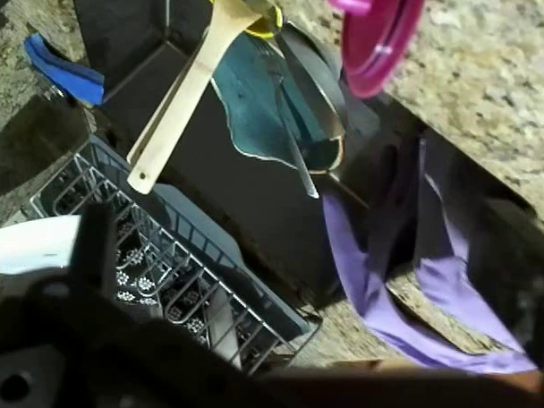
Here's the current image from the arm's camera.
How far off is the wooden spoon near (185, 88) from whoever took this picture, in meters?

Roughly 0.586 meters

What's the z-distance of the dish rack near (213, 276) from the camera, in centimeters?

Roughly 84.0 centimeters

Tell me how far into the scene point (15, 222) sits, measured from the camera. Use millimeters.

Roughly 1281 millimeters

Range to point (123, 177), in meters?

Roughly 0.826 meters

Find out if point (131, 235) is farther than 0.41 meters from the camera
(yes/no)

Yes

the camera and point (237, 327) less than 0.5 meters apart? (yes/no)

No

